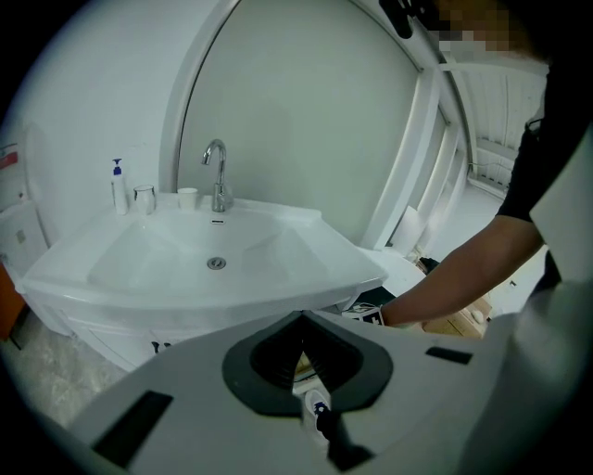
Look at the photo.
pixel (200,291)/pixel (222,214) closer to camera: pixel (200,291)
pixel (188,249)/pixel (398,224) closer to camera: pixel (188,249)
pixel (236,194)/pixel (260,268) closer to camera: pixel (260,268)
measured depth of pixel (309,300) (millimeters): 280
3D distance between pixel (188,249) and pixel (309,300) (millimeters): 473
